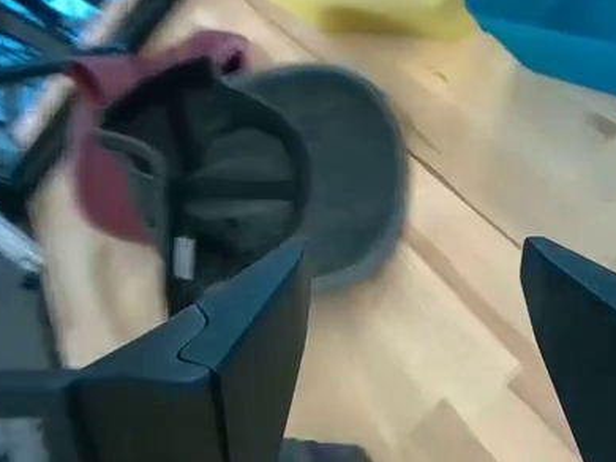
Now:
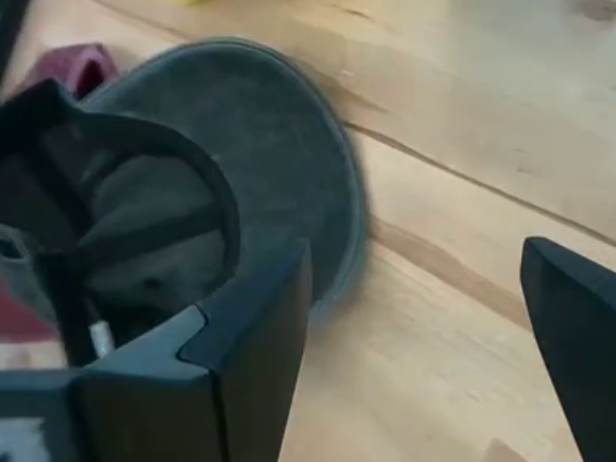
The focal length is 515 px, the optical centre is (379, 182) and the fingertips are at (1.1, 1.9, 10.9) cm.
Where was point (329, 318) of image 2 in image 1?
[354, 284]
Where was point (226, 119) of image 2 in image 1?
[325, 122]
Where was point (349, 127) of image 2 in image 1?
[410, 154]
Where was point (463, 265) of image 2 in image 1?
[458, 272]
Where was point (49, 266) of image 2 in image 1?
[172, 188]
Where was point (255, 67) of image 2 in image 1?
[358, 93]
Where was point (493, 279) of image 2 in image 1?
[476, 287]
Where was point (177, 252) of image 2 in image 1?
[257, 206]
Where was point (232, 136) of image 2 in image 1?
[325, 136]
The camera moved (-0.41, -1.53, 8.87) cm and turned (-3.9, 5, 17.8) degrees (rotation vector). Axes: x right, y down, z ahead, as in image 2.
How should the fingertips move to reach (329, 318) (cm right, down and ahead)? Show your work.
In image 1: (354, 284)
Lens distortion: small
With the camera's turn undone = (354, 284) rotated by (3.9, -5, -17.8) degrees = (337, 259)
Disparity in y = 259 - 318 = -59 px
Pixels from centre = 259 - 182 = 77 px
Depth = (focal length * move down - pixels from centre * move ahead) / disparity = (515 * (-1.53) - 77 * 8.87) / (-59) = (-787.95 - 682.99) / (-59) = -1470.94 / (-59) = 24.9 cm
Right of the camera = (x - centre x) * depth / focal length = (329 - 379) * 24.9 / 515 = -2.4 cm
Down from the camera = (y - centre y) * depth / focal length = (318 - 182) * 24.9 / 515 = 6.6 cm
Offset = (right, down, depth) - fingertips = (-2.4, 6.6, 24.9) - (1.1, 1.9, 10.9) = (-3.5, 4.7, 14.0) cm
Between the fingers? no
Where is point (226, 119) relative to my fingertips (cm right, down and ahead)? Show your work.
In image 1: (325, 122)
Lens distortion: small
With the camera's turn undone = (325, 122) rotated by (3.9, -5, -17.8) degrees = (257, 113)
Disparity in x = 257 - 226 = 31 px
Pixels from centre = 257 - 379 = -122 px
Depth = (focal length * move right - pixels from centre * move ahead) / disparity = (515 * (-0.41) - (-122) * 8.87) / 31 = (-211.15 - (-1082.14)) / 31 = 870.99 / 31 = 28.1 cm
Right of the camera = (x - centre x) * depth / focal length = (226 - 379) * 28.1 / 515 = -8.3 cm
Down from the camera = (y - centre y) * depth / focal length = (119 - 182) * 28.1 / 515 = -3.4 cm
Offset = (right, down, depth) - fingertips = (-8.3, -3.4, 28.1) - (1.1, 1.9, 10.9) = (-9.4, -5.3, 17.2) cm
Between the fingers? no
